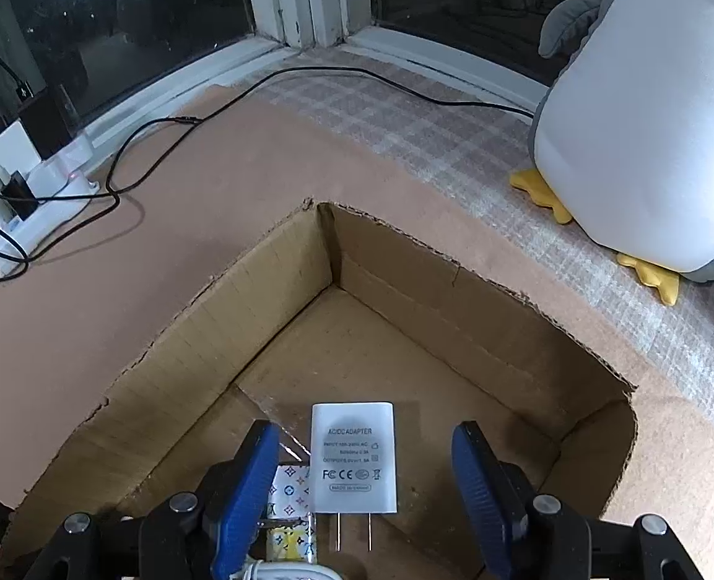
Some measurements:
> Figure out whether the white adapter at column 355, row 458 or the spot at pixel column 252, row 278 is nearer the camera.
The white adapter at column 355, row 458 is the nearer one.
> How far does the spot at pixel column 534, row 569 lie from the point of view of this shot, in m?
0.05 m or so.
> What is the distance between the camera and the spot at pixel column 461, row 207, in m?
Estimated at 0.25 m.
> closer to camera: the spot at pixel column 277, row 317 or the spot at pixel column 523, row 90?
The spot at pixel column 277, row 317 sits closer.
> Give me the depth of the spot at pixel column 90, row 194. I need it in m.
Looks like 0.29 m.
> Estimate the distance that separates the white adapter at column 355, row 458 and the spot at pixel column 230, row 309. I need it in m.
approx 0.08 m
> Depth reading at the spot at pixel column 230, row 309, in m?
Maybe 0.16 m.
